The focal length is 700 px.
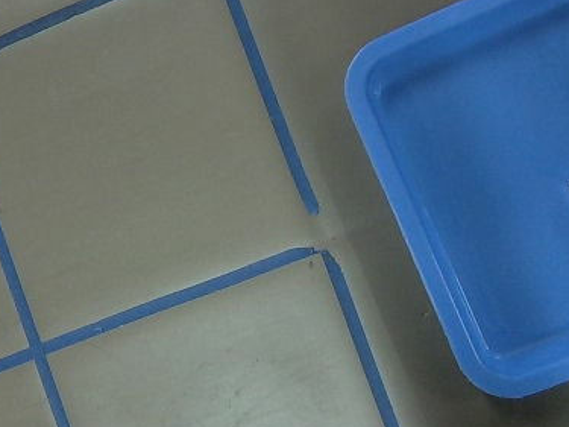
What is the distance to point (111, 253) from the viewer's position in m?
0.543

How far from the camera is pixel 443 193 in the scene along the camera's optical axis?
0.513 m

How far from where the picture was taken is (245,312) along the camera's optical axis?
0.529 metres

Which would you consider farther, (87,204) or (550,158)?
(87,204)

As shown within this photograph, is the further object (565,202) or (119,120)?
(119,120)

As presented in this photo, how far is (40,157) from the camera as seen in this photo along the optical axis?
55.1 cm

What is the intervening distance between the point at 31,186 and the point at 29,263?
0.061 m

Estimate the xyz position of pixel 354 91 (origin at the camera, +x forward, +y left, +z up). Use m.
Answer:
(0.492, -0.048, 0.084)

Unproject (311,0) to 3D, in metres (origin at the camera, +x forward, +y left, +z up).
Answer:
(0.530, -0.020, 0.159)

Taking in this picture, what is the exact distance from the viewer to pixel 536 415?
0.503 m

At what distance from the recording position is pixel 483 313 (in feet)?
1.665

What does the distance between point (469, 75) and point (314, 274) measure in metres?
0.183

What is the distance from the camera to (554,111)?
0.506 meters

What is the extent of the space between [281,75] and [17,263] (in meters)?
0.253

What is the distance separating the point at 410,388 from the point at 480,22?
0.868 ft

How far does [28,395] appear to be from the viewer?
546mm

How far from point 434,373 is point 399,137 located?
17.4 cm

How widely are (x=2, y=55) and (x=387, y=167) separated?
1.040 ft

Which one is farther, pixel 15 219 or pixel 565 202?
pixel 15 219

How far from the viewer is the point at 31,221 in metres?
0.551

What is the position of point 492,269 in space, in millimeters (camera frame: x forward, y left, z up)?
(508, -149, -40)
